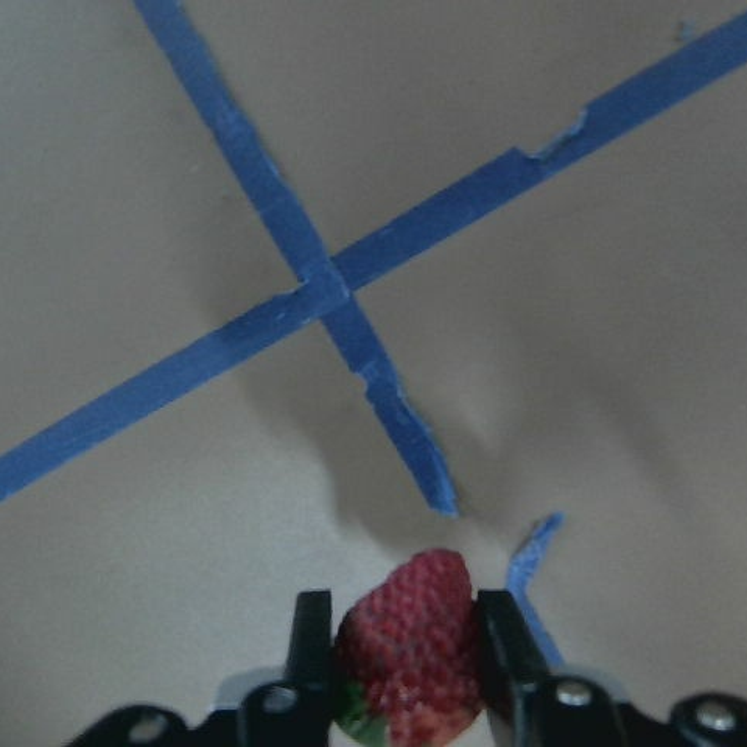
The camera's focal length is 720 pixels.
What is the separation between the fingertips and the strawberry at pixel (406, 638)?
approximately 2.5 centimeters
